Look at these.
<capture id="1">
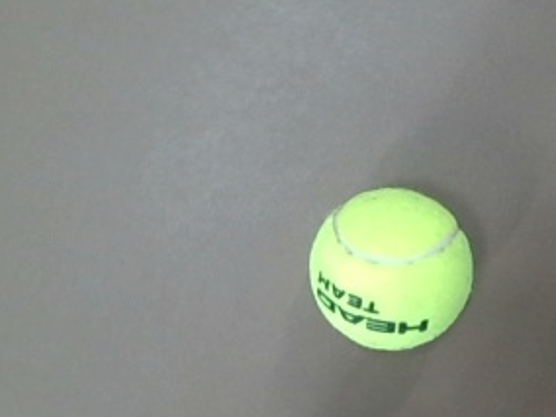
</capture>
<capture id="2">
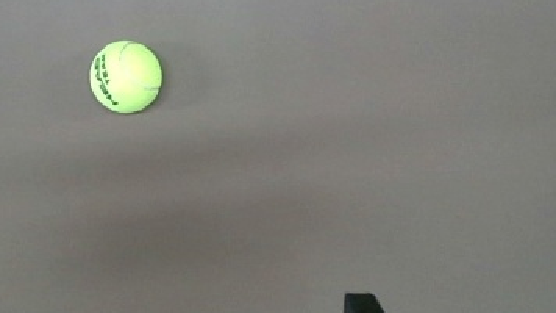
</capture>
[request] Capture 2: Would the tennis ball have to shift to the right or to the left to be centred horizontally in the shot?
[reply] right
